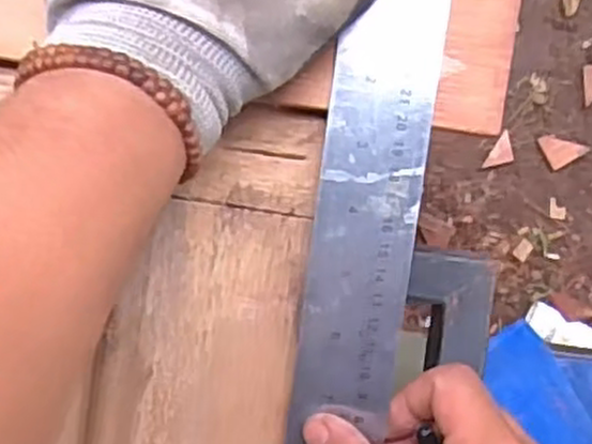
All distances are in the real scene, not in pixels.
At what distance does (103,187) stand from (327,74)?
12.1 cm

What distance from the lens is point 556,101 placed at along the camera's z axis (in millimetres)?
1448

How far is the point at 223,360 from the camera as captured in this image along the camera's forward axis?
1.136 feet

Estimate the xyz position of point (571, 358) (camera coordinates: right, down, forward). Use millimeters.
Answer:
(291, 144, 840)

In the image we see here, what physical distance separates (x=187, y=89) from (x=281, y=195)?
0.255ft

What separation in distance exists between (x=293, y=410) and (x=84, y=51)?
0.156m

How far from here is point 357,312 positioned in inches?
12.98

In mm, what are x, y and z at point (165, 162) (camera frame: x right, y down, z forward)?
(-39, -18, 270)

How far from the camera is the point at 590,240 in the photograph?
1.452 meters

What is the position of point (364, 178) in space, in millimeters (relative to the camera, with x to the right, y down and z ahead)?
(28, -17, 327)

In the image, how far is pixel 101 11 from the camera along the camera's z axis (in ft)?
0.935

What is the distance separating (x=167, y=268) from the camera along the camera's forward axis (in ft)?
1.138

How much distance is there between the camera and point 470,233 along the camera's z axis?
1.459 m

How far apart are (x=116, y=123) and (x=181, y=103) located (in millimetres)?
29

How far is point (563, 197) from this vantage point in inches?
57.28

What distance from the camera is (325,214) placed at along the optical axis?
1.080 feet
